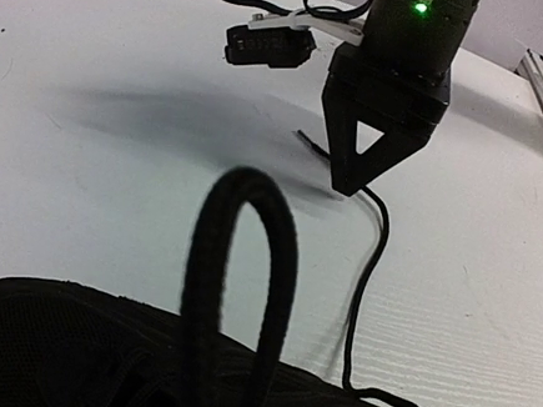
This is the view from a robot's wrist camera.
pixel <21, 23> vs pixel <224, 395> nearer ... Pixel <224, 395>.
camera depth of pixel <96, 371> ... 12.7 centimeters.
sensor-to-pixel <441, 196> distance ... 32.1 centimeters.
